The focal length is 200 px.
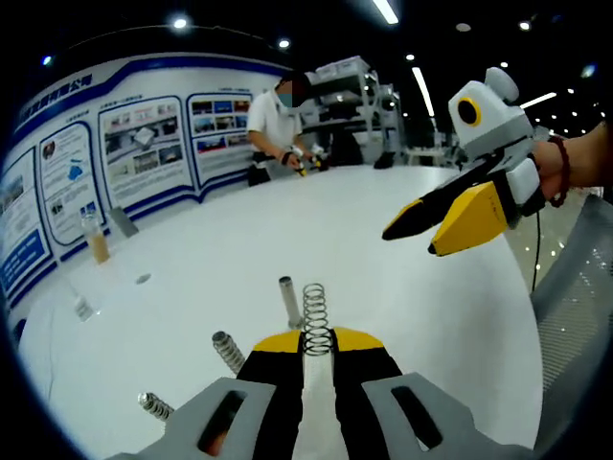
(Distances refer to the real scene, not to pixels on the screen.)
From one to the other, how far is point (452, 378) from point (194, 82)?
2728 mm

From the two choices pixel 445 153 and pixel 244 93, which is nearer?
pixel 244 93

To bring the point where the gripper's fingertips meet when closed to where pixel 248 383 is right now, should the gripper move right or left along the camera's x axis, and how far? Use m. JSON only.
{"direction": "left", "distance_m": 0.026}

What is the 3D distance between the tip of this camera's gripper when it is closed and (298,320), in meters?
0.081

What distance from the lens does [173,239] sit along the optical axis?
51.2 cm

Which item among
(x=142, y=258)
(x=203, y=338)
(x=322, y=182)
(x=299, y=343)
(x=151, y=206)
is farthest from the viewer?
(x=151, y=206)

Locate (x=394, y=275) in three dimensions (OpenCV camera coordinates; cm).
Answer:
(10.7, 5.3, 24.7)

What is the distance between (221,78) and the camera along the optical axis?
69.55 inches

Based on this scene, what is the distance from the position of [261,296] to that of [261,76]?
3.158m

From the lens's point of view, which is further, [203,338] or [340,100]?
[340,100]

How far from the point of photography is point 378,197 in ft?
1.994

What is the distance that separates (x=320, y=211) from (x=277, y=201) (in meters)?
0.239

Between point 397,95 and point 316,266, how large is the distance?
12.872 feet

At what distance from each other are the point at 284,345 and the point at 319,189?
787 mm

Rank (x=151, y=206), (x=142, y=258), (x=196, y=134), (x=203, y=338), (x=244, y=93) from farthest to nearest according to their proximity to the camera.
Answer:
(x=244, y=93) → (x=196, y=134) → (x=151, y=206) → (x=142, y=258) → (x=203, y=338)

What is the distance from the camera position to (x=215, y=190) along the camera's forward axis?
2.135 m

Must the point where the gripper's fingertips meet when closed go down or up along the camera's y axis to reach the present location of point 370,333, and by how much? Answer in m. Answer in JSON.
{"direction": "down", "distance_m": 0.034}

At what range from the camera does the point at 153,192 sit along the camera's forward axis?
153.2 cm

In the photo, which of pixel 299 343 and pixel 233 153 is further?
pixel 233 153

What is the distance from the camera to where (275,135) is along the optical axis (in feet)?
4.323

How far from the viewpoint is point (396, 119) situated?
2805 mm

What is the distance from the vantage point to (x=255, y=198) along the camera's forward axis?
32.89 inches

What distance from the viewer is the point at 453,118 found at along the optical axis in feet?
0.442

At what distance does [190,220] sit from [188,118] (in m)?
1.755

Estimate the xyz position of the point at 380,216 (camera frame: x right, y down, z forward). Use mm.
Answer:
(160, -44, 453)

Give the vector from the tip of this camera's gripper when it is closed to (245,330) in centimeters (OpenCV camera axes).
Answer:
(-7.5, 4.4, 7.8)

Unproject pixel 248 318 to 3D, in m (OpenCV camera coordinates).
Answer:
(-0.072, 0.095, 0.210)
